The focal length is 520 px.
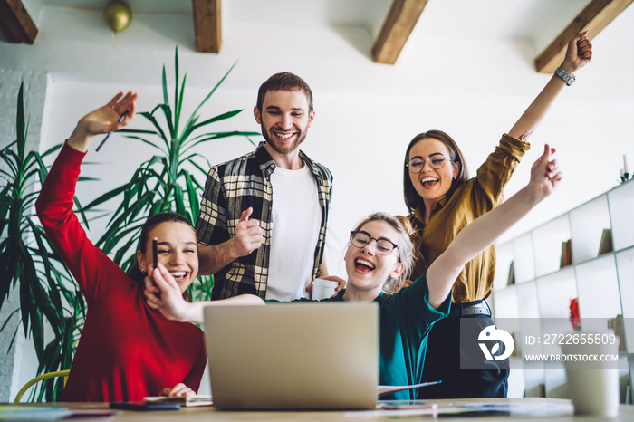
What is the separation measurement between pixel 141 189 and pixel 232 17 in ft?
8.17

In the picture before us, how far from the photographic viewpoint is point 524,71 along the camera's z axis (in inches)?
191

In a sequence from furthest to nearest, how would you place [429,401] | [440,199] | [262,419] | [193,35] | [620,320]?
[193,35] → [620,320] → [440,199] → [429,401] → [262,419]

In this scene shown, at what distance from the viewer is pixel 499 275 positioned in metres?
5.06

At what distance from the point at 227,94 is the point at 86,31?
1270mm

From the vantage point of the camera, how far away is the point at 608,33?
15.7 ft

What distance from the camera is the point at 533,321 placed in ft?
15.0

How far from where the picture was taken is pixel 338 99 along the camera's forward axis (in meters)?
4.70

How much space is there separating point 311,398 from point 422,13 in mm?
4044

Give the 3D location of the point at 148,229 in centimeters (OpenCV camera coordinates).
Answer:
(-56, 6, 174)

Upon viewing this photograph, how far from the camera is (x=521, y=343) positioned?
4797mm

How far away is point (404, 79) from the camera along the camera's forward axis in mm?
4633

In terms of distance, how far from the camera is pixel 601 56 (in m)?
4.96

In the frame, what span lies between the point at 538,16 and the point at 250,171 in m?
3.72

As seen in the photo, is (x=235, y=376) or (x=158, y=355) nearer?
(x=235, y=376)

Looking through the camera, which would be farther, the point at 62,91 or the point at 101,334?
the point at 62,91

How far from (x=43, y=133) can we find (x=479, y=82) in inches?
148

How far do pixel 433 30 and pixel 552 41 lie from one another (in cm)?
105

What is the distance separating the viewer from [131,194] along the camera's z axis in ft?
8.29

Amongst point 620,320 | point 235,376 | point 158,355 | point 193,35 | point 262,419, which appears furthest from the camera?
point 193,35

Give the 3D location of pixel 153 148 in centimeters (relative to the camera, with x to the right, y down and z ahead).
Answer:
(-135, -52, 430)

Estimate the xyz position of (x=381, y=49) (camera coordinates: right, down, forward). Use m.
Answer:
(0.55, -1.37, 4.41)

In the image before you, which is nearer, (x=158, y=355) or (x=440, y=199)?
(x=158, y=355)
